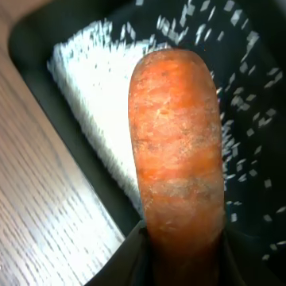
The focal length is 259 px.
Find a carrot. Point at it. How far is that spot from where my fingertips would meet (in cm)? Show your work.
Where the fingertips would meet: at (178, 234), depth ≈ 9.5 cm
Carrot: at (178, 151), depth ≈ 7.0 cm
Ahead = object depth - fingertip depth = 7.0 - 9.5 = -2.5 cm
Right of the fingertips ≈ 0.0 cm
Down from the fingertips ≈ -3.2 cm
Total distance = √(ahead² + right² + down²) = √((-2.5)² + 0.0² + (-3.2)²) = 4.1 cm
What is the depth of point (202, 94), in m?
0.073
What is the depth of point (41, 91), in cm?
19.6
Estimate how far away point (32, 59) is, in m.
0.203
